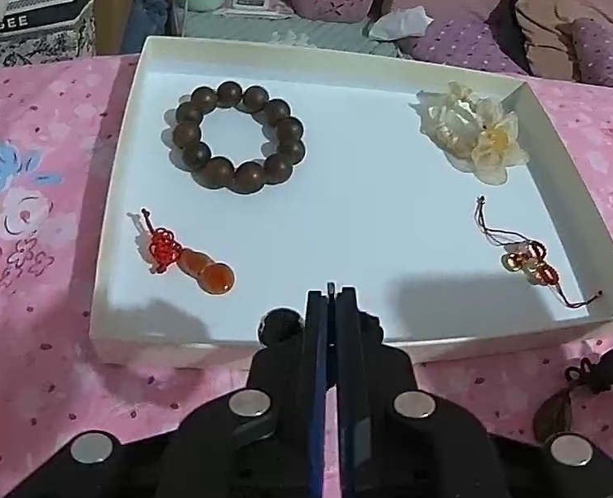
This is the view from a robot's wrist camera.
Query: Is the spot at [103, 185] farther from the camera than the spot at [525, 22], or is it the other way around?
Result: spot at [525, 22]
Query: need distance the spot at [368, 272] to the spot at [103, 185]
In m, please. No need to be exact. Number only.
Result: 0.17
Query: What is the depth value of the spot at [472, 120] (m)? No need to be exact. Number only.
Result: 0.37
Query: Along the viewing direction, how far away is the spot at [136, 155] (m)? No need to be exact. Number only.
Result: 0.31
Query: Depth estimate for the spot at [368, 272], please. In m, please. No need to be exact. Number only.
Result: 0.30
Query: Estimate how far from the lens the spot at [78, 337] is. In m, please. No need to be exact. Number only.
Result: 0.24
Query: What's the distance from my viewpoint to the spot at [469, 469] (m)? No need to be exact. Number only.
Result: 0.07
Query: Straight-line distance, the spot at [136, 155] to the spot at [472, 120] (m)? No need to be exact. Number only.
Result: 0.25
